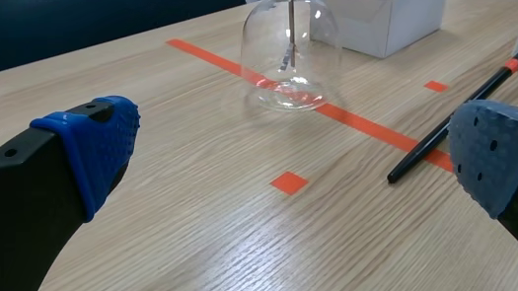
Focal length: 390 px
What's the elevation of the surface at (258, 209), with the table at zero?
0.0 centimetres

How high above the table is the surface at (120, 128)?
12.6 centimetres

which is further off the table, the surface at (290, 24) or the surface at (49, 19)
the surface at (290, 24)

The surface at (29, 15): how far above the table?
4.0 centimetres

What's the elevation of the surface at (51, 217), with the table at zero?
12.3 centimetres

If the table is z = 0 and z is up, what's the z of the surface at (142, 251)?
0.0 centimetres

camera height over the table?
18.3 centimetres

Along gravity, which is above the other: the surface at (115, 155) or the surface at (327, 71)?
the surface at (115, 155)

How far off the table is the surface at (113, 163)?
12.0 centimetres

